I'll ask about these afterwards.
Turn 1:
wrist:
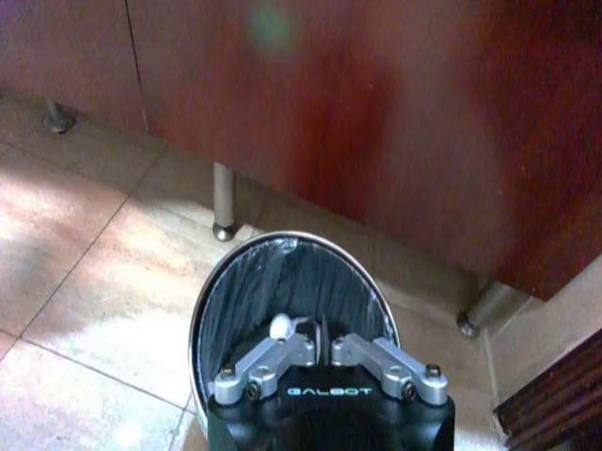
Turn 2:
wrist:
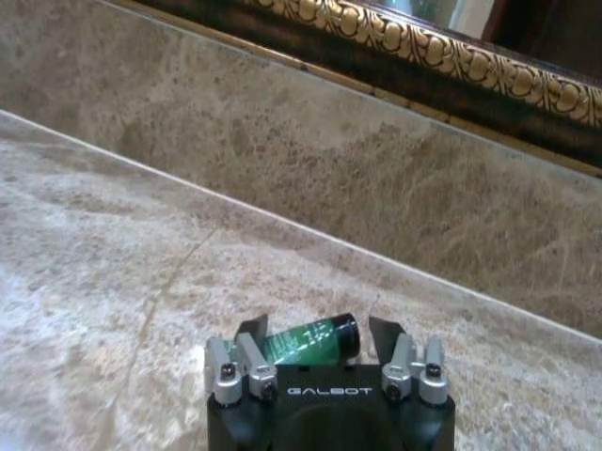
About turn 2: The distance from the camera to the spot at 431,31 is 10.4 inches.
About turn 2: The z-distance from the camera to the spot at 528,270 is 12.8 inches.
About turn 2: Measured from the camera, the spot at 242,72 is 12.3 inches away.
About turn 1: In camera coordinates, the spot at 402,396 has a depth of 4.7 inches.
